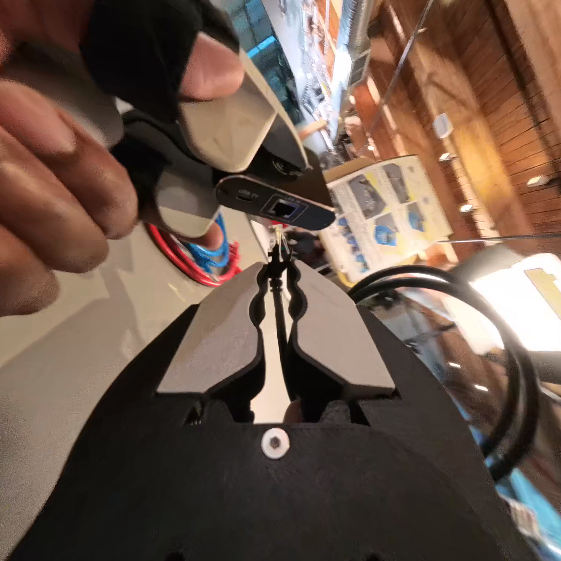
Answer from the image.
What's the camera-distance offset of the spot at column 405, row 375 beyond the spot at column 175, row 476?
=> about 0.9 in
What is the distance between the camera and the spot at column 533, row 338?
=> about 22.5 in
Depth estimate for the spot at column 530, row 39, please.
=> about 70.7 in
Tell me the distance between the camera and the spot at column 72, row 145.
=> about 2.5 in
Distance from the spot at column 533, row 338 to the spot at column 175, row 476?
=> about 32.7 in
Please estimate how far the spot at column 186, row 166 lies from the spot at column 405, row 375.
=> about 5.2 in
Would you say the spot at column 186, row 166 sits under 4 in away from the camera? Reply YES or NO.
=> NO
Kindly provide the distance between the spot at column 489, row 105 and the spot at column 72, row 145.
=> about 163.9 in
